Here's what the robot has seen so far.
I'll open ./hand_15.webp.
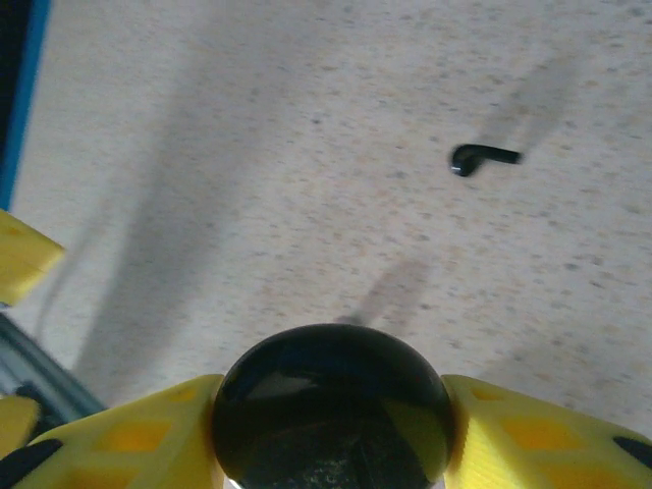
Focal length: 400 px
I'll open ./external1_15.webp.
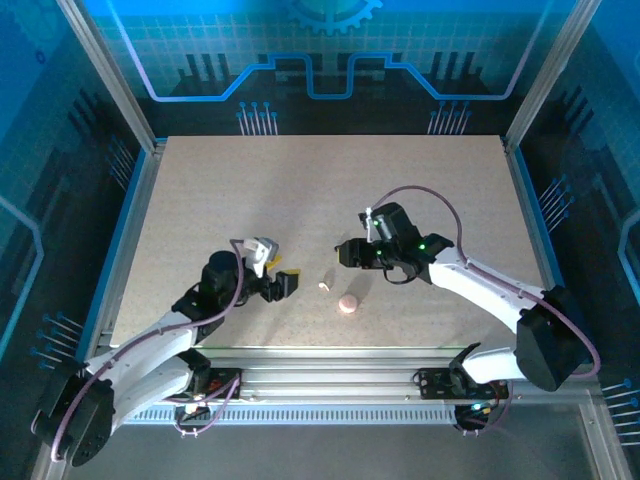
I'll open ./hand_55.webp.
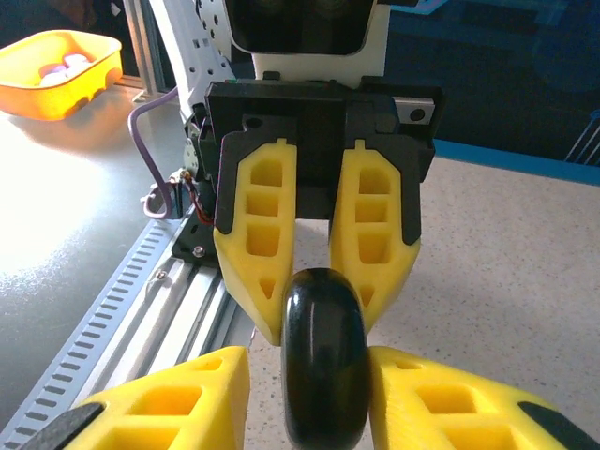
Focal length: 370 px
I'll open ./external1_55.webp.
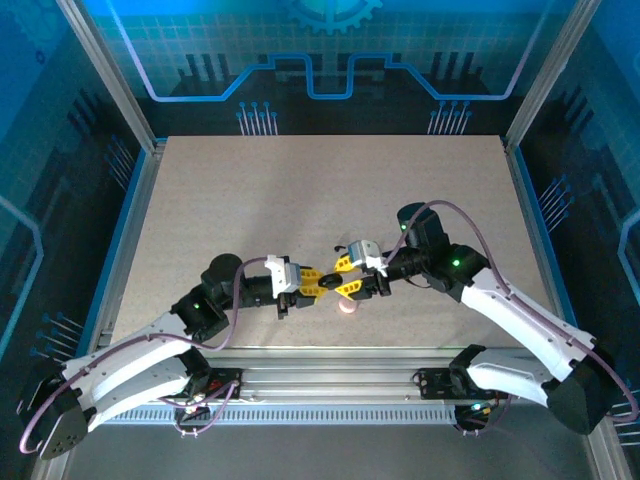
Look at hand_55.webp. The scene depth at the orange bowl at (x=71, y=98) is 0.620 meters.
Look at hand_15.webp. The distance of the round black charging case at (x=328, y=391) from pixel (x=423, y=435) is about 0.020 meters.
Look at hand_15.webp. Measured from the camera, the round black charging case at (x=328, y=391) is 0.067 meters away.
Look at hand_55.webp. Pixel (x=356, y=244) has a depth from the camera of 0.115 meters.
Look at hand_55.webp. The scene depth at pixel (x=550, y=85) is 0.617 meters.
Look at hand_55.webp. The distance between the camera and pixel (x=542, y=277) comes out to 0.469 meters.
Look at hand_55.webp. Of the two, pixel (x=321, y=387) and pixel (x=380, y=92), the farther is pixel (x=380, y=92).
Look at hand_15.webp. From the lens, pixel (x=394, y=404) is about 0.068 meters away.
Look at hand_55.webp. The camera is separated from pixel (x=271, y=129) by 0.130 meters.
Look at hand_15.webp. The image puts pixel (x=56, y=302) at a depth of 0.432 meters.
